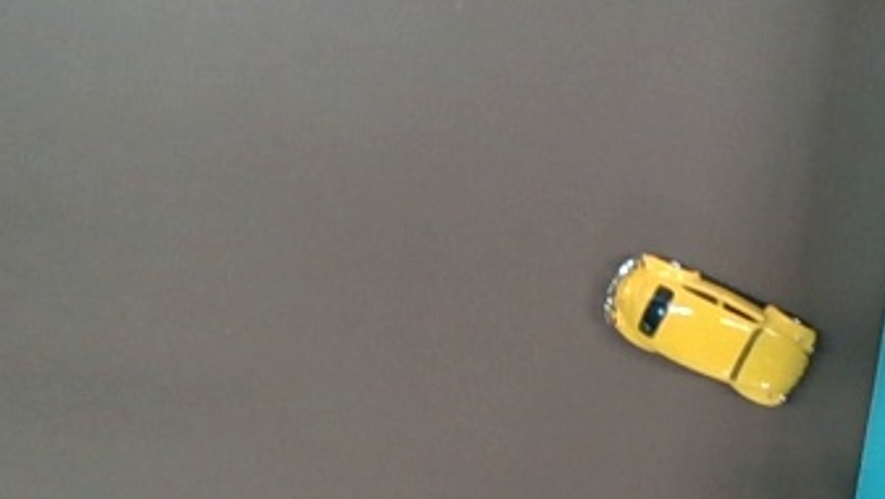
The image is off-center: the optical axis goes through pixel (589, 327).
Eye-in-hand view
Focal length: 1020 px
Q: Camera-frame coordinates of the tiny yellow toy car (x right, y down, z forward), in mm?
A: [42, -8, 505]
